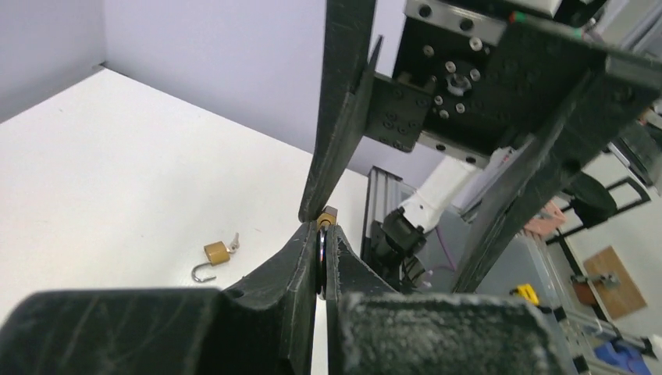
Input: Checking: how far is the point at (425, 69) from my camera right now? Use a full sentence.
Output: The estimated depth of the point at (425, 69) from the camera is 0.18 meters.
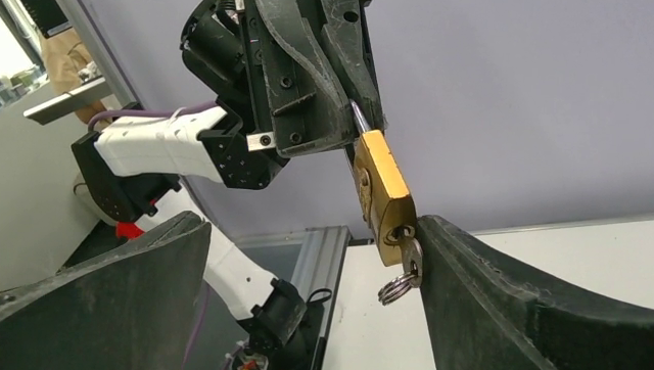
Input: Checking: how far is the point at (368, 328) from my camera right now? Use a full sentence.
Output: The estimated depth of the point at (368, 328) from the camera is 0.70 meters.
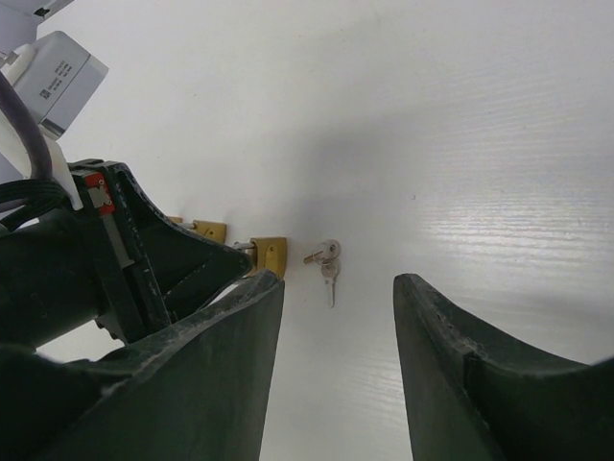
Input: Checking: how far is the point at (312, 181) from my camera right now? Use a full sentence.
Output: The estimated depth of the point at (312, 181) from the camera is 0.32 meters.
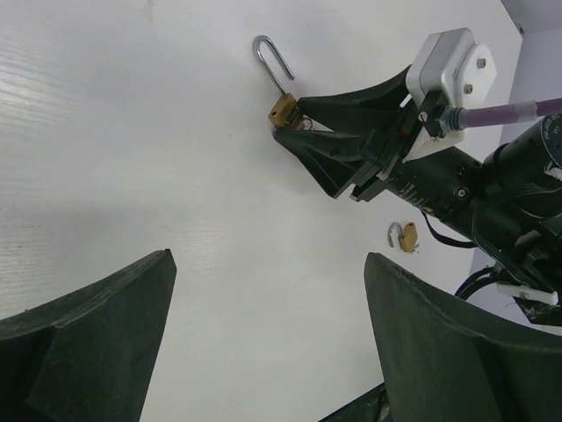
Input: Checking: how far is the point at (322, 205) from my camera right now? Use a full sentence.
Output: The estimated depth of the point at (322, 205) from the camera is 0.43 meters.
